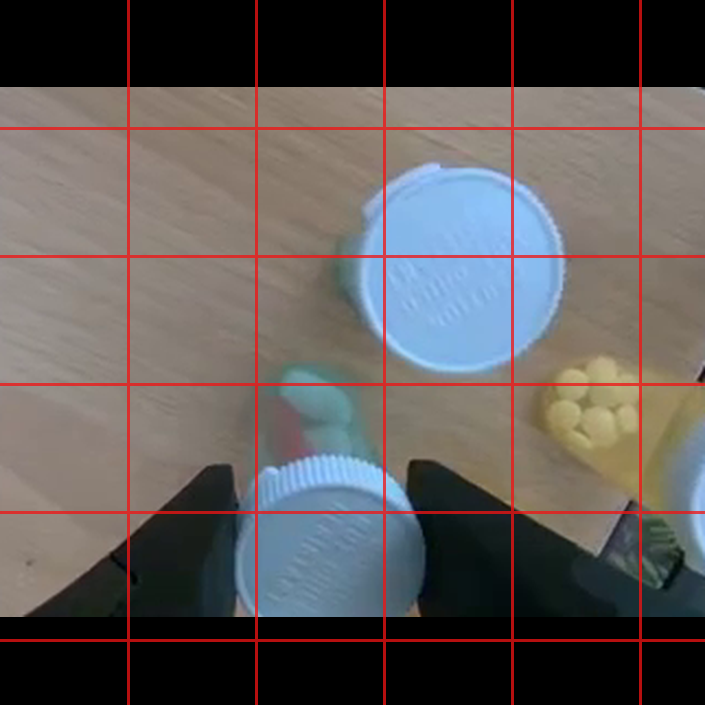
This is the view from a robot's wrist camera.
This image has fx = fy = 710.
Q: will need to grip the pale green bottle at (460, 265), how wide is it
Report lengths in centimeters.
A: 2.6 centimeters
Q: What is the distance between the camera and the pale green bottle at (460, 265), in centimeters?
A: 8.8 centimeters
